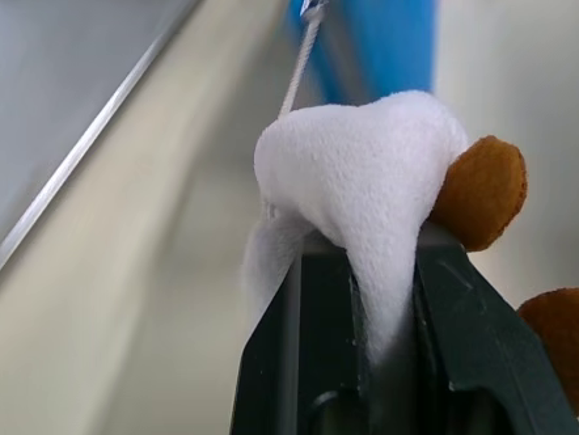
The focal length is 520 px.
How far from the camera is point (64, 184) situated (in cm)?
20.8

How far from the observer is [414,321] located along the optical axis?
68mm

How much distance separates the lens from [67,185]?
20.8 centimetres

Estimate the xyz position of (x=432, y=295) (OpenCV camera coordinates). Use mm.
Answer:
(18, 10, 65)

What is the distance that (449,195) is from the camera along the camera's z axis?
8.1 centimetres

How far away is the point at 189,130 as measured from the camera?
0.728 ft

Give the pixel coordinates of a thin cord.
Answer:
(309, 36)

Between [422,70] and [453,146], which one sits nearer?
[453,146]

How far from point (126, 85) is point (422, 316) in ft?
0.707

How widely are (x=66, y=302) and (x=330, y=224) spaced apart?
0.129 meters

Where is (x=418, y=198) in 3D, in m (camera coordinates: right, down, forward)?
(0.019, -0.003, 0.076)

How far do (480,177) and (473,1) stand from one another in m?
0.230

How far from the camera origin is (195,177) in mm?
203

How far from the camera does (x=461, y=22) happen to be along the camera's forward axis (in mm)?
254

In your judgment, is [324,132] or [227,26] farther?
[227,26]

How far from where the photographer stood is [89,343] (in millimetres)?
165

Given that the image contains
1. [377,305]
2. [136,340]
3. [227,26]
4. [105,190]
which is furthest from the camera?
[227,26]

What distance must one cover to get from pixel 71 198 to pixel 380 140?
159mm
